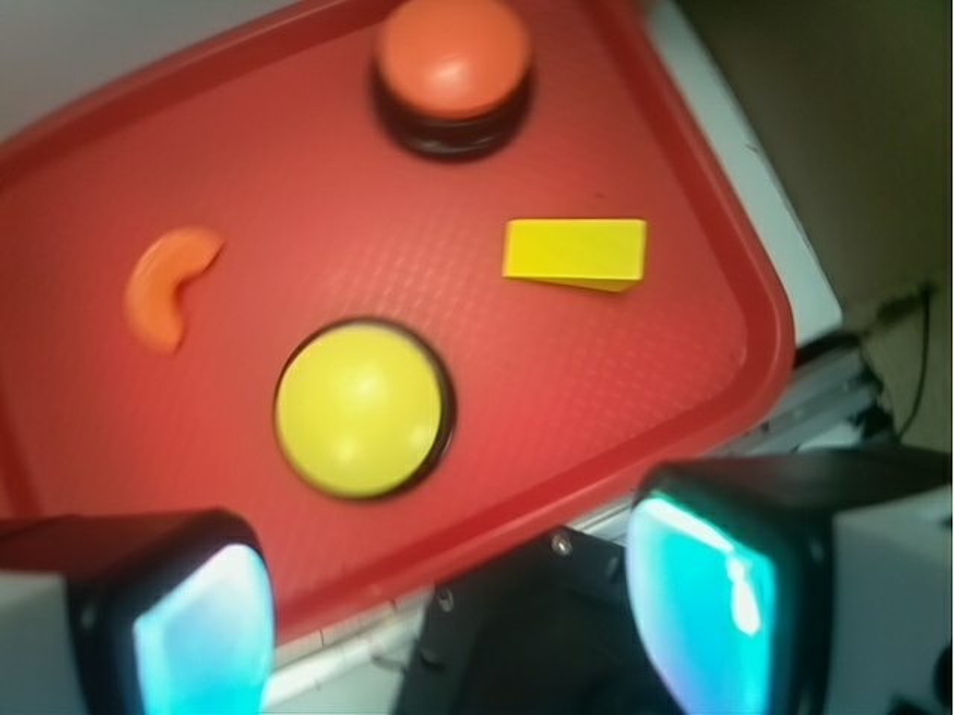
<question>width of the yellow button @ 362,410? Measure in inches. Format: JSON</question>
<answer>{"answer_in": 3}</answer>
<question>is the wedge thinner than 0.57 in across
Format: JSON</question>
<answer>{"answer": false}</answer>
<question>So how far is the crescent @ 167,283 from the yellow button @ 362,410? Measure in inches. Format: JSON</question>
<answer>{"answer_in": 5}</answer>
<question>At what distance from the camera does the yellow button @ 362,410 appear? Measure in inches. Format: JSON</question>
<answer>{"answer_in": 8}</answer>
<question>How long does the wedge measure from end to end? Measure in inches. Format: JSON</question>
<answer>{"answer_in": 3}</answer>
